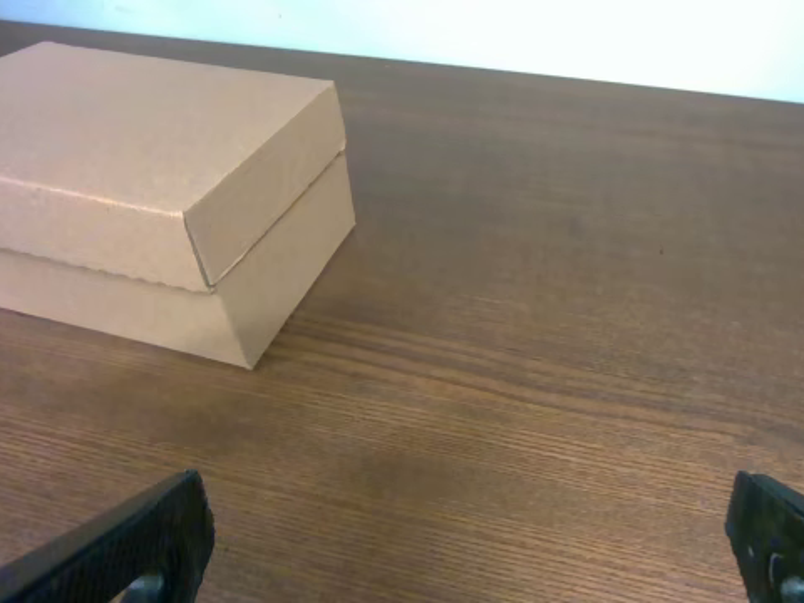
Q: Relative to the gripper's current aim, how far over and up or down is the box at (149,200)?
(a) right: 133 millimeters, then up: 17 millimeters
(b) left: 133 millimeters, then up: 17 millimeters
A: b
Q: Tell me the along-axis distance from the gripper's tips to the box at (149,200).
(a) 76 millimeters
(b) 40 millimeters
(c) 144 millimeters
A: c
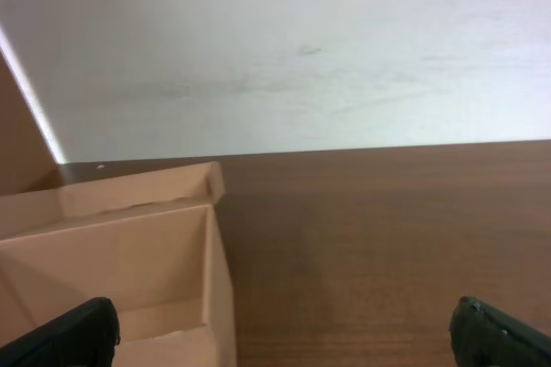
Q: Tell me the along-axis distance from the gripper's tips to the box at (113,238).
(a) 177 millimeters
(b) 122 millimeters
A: a
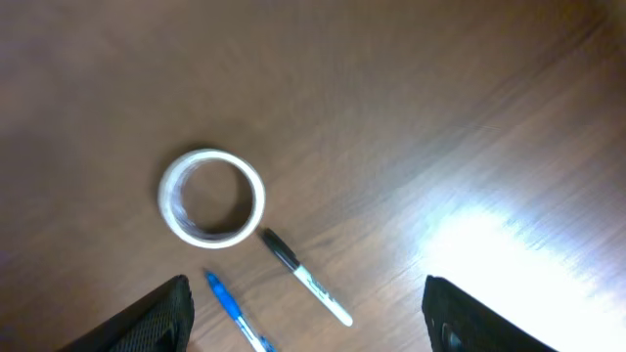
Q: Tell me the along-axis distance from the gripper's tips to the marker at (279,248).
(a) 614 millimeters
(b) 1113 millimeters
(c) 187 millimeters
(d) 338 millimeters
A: c
